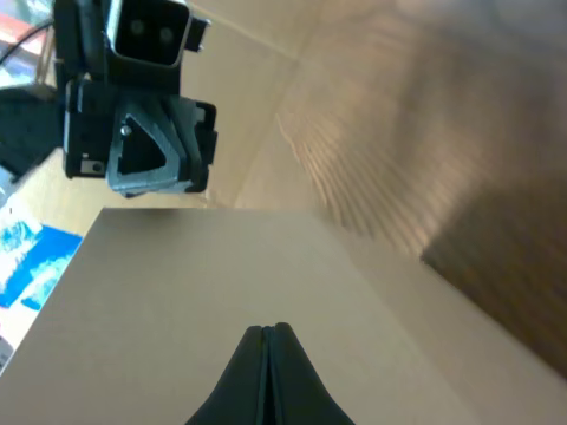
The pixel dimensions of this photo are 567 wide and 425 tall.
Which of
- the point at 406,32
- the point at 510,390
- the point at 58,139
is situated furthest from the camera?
the point at 406,32

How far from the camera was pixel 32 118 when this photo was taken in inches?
11.29

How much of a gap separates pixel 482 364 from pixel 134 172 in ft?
0.678

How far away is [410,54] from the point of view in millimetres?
409

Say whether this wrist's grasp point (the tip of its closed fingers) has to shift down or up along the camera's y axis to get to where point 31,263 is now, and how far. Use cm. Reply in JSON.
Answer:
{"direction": "down", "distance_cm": 9.0}

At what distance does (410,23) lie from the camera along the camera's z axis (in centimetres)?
43.2

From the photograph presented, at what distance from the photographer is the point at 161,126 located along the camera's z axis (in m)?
0.214

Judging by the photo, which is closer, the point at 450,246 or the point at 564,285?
the point at 564,285

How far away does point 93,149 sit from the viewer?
247 millimetres

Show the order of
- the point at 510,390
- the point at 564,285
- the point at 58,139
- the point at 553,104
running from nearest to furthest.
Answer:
the point at 510,390 → the point at 564,285 → the point at 553,104 → the point at 58,139

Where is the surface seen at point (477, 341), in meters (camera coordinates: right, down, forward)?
(0.095, 0.064, 0.191)

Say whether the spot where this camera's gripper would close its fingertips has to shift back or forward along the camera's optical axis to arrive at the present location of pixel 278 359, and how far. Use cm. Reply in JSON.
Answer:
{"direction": "back", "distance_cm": 2.0}

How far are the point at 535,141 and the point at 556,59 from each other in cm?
5.4

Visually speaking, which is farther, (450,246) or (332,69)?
(332,69)

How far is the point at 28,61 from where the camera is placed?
29.19 inches

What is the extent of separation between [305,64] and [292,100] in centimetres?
7.9

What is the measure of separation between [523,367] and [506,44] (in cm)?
22.8

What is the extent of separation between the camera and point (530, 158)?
0.237 meters

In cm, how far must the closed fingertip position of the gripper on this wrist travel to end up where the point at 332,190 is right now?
39.5

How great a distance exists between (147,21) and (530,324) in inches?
11.00

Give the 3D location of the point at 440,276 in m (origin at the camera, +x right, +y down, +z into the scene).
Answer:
(0.110, 0.045, 0.273)

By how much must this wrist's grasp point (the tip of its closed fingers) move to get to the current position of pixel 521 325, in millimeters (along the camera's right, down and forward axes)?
(131, 26, 114)

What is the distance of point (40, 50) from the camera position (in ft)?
2.405

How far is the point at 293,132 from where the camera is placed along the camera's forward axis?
0.708 meters

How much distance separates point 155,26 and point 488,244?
25.1cm

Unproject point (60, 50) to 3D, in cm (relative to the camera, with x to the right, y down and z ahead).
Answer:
(-17.1, -12.5, 28.5)

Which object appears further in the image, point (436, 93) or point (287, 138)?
point (287, 138)
